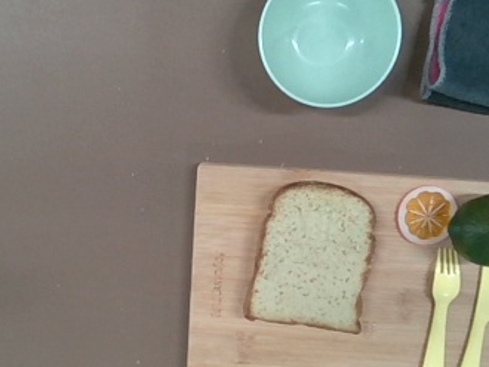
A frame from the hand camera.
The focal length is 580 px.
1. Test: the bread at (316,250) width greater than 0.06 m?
yes
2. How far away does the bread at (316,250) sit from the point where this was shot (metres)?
0.548 m, roughly.
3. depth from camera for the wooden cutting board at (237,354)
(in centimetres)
Estimated at 59.5 cm.
